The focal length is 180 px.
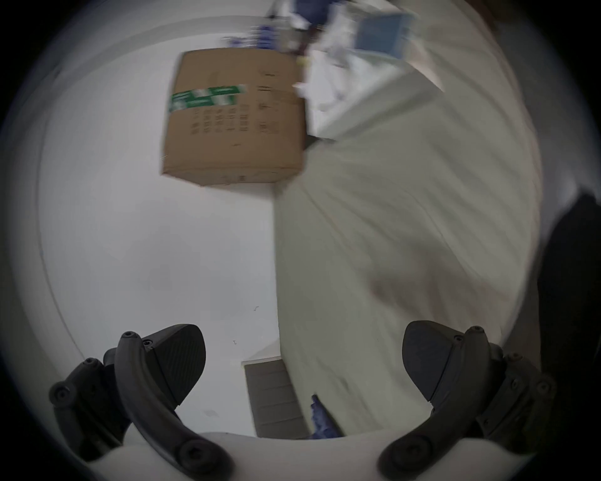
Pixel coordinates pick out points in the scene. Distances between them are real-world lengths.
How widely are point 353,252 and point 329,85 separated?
0.328m

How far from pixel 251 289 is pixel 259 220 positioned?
1.684ft

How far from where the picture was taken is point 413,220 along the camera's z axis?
214 millimetres

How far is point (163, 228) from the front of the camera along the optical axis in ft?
3.200

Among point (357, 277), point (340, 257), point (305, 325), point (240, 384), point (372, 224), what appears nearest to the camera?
point (372, 224)

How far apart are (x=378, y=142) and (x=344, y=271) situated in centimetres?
27.4

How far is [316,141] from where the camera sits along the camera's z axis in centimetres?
47.1

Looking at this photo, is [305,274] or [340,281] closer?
[340,281]

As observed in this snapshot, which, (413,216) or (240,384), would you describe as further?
(240,384)

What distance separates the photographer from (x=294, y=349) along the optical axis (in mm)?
869

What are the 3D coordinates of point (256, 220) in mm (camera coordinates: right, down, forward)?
(-298, -134, 1176)

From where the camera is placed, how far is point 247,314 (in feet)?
4.220

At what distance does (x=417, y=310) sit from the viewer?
0.206m

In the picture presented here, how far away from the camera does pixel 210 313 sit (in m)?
1.189

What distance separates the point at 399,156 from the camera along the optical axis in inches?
8.62

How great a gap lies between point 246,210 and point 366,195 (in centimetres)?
97.2

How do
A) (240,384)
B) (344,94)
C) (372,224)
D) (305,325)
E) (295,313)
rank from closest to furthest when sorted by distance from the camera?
(344,94) < (372,224) < (305,325) < (295,313) < (240,384)

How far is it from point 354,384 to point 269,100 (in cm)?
89.3

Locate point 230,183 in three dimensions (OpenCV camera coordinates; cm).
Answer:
(-45.6, -37.3, 107.1)

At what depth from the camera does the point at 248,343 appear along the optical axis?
1338 millimetres

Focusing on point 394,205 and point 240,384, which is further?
point 240,384

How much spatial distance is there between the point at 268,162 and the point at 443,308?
1.939 ft

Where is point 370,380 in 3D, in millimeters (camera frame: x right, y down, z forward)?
(148, 293, 280)
